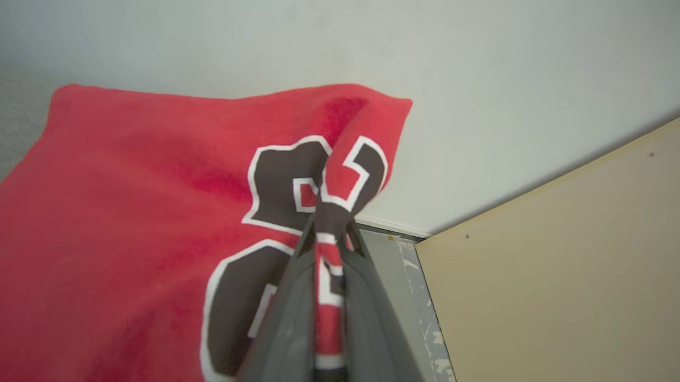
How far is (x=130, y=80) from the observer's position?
0.347 m

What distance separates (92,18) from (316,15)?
265 millimetres

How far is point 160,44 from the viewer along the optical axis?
321 mm

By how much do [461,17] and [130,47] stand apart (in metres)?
0.400

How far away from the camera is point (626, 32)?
298 mm

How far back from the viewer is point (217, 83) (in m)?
0.368

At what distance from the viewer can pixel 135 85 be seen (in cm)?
35.3

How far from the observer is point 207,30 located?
1.029ft

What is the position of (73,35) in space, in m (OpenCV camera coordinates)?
(-0.324, -0.212, 0.294)

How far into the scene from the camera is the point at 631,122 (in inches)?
15.72

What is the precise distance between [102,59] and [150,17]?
9.4cm

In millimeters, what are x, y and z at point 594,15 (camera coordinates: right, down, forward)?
(291, -224, 278)

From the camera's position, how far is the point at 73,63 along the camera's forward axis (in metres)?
0.318

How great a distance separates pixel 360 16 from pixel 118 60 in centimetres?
31.4
